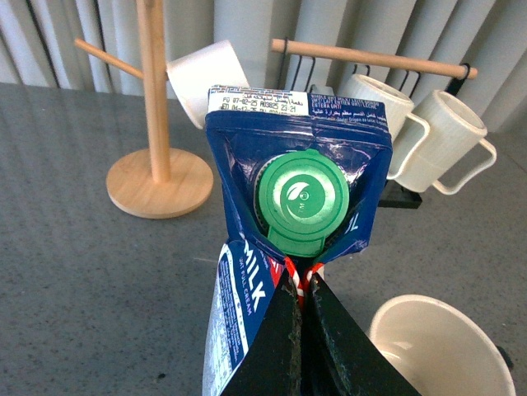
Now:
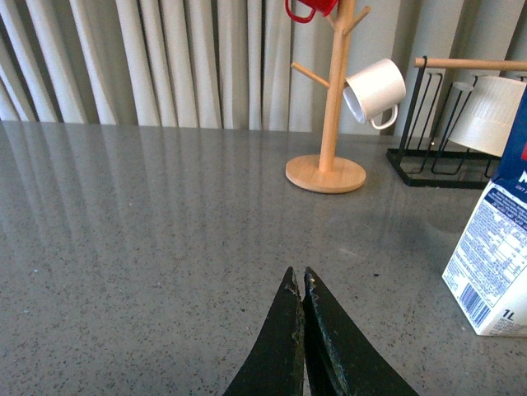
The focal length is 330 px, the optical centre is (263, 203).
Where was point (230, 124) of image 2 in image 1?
[66, 82]
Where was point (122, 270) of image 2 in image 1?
out of view
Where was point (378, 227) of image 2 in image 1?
[197, 280]
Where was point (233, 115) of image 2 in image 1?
[66, 70]
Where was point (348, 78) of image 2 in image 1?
[169, 66]
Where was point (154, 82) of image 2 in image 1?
out of view
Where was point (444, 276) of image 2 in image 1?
hidden
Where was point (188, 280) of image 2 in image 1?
out of view
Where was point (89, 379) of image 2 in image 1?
out of view
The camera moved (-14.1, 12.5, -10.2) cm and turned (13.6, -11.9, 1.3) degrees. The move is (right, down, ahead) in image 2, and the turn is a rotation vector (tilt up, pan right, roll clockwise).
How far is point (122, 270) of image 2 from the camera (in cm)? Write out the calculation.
In image 1: out of view, so can't triangulate
Depth ≈ 32.6 cm
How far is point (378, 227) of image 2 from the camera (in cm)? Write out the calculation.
In image 1: (197, 280)
Lens distortion: small
Without the rotation = (197, 280) rotated by (-13.6, 11.9, -1.3) degrees = (267, 368)
Disparity in y = 368 − 227 = 141 px
Pixels from centre = 368 − 203 = 165 px
Depth = (focal length × move down − pixels from centre × move ahead) / disparity = (330 × 12.5 − 165 × (-10.2)) / 141 = (4125 − (-1683)) / 141 = 5808 / 141 = 41.2 cm
